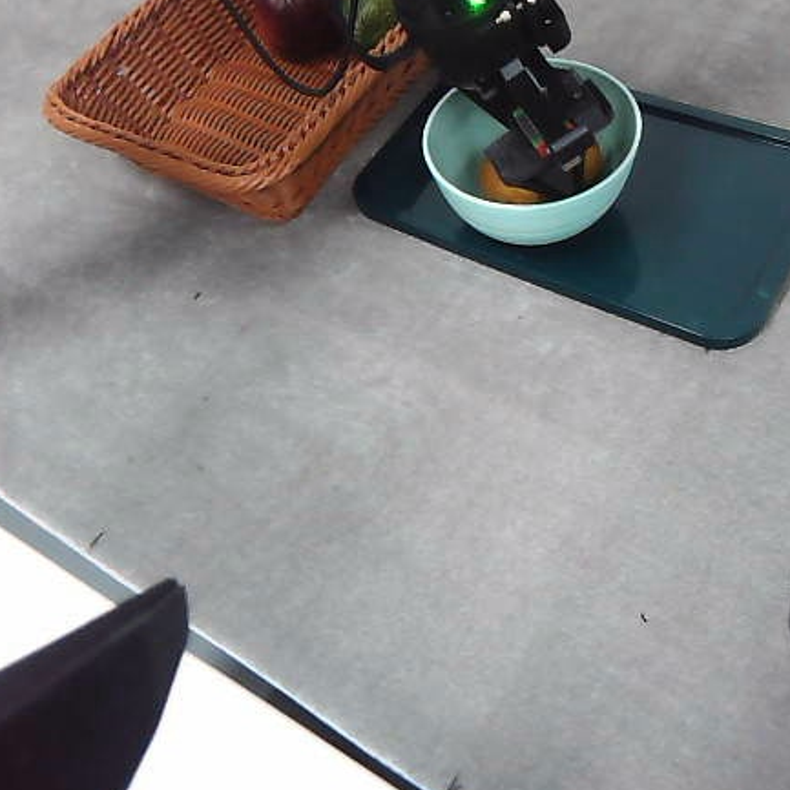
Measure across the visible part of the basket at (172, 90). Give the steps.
Real size ≈ 17.9 cm
Opposite edges: (97, 45), (356, 142)
Size in pixels = √((356 - 97)² + (142 - 45)²) = 277 px
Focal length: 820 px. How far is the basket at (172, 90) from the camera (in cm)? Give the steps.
Distance from the camera = focal length × real size / size in pixels = 820 × 17.9 / 277 = 53.0 cm
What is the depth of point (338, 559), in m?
0.397
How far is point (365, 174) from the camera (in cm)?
53.0
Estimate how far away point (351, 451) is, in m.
0.427
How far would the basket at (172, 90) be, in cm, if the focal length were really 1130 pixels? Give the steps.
Distance from the camera = focal length × real size / size in pixels = 1130 × 17.9 / 277 = 73.0 cm
